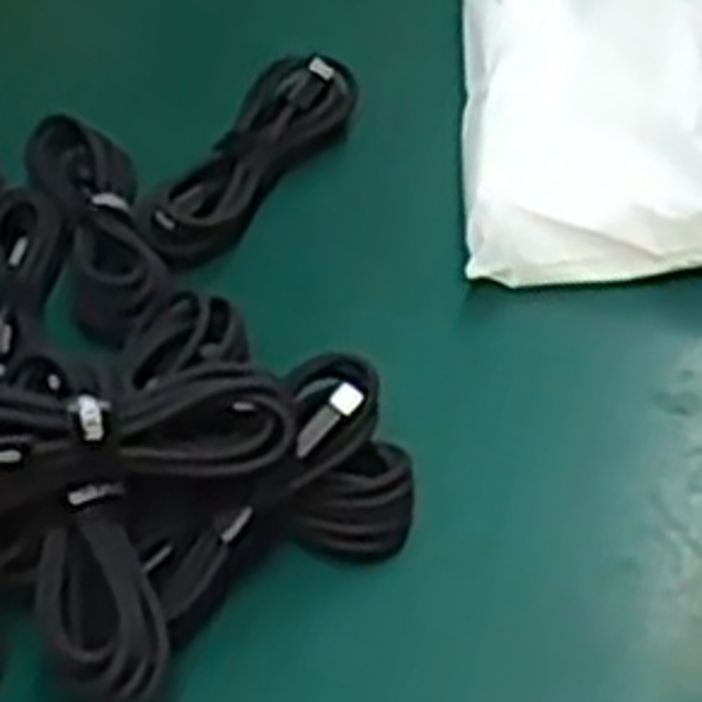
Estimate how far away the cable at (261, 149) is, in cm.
61.0
